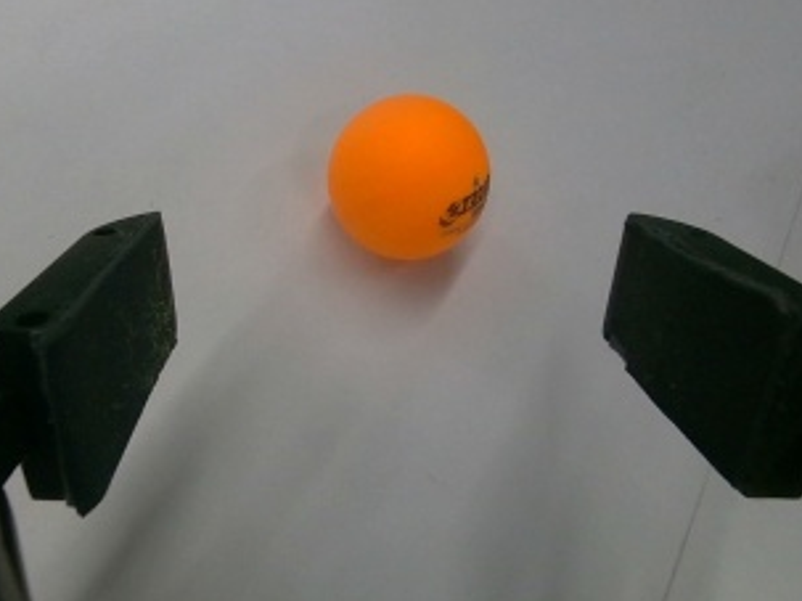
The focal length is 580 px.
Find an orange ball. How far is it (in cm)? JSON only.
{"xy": [411, 168], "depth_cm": 12.5}
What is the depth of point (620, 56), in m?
0.216
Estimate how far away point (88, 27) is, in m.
0.170
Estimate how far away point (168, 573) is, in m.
0.114
